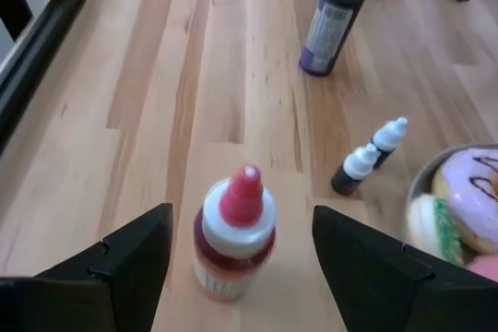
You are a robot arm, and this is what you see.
Operator: If a vertical crop line were drawn between the white-capped bottle located at (388, 136) and the red cap located at (241, 202), which side, right or left, should you keep to retain the white-capped bottle located at (388, 136)?
Robot: right
Operator: Splitting the picture with one vertical line so the red cap located at (241, 202) and the white-capped bottle located at (388, 136) land on different sides, which side gets the white-capped bottle located at (388, 136): right or left?
Robot: right
